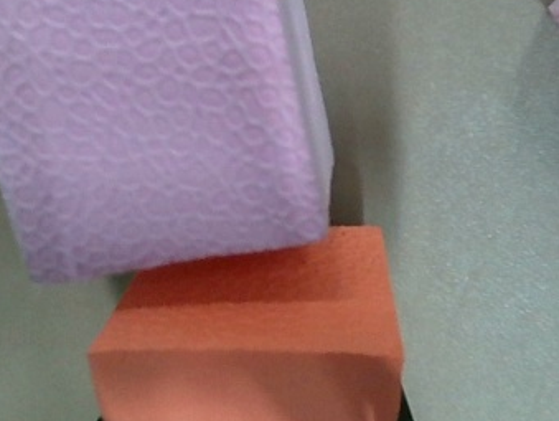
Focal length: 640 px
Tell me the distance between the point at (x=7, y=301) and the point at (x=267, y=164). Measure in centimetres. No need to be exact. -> 12 centimeters
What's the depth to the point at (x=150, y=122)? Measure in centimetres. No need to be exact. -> 12 centimeters
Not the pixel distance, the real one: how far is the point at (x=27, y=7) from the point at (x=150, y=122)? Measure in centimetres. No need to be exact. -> 3 centimeters
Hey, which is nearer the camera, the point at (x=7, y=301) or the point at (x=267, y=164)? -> The point at (x=267, y=164)
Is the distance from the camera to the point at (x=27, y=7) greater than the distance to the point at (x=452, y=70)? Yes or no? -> No
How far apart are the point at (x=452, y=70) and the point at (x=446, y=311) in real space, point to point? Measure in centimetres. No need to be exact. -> 7 centimeters
